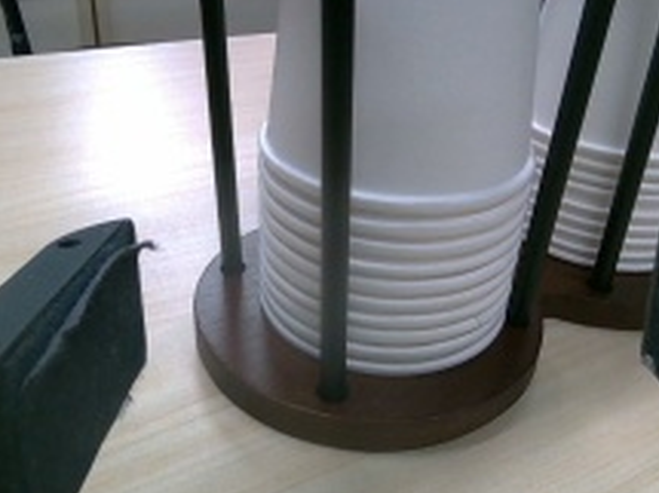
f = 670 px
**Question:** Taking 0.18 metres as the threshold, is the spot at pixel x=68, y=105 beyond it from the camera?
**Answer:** yes

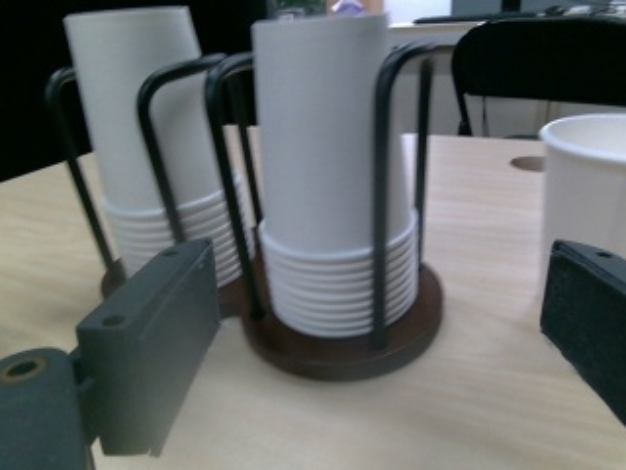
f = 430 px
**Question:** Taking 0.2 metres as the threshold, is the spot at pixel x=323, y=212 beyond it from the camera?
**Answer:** no

